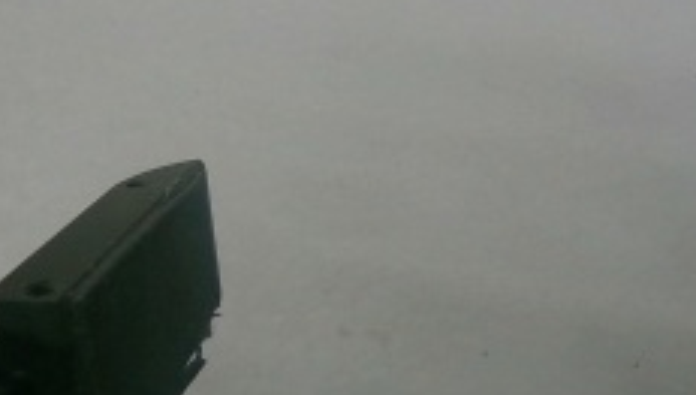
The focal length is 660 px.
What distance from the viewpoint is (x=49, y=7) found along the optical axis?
195 millimetres

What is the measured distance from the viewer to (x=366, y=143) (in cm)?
15.3

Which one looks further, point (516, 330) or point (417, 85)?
point (417, 85)

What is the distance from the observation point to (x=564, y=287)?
0.416 ft

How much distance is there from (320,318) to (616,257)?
0.061m

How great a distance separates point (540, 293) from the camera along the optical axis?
0.416ft

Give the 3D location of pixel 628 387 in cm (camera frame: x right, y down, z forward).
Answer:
(5.2, 3.5, 11.5)

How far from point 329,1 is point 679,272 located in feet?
0.368

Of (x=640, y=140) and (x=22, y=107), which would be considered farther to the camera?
(x=22, y=107)

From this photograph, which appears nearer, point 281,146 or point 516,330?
point 516,330

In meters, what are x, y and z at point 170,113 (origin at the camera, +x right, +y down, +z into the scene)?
(-0.043, -0.021, 0.167)

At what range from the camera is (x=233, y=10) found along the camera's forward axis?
18.3 centimetres

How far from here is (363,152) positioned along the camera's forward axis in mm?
152

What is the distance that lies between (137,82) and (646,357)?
0.137 m

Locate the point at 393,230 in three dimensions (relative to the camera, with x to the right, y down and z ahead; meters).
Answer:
(0.010, 0.007, 0.140)

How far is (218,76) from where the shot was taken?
0.561 ft

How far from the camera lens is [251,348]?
13.2 cm

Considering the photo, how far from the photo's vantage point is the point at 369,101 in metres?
0.159

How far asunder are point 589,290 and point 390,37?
0.082 metres

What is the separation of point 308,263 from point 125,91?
71 millimetres

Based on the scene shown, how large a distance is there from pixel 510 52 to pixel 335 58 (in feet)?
0.144
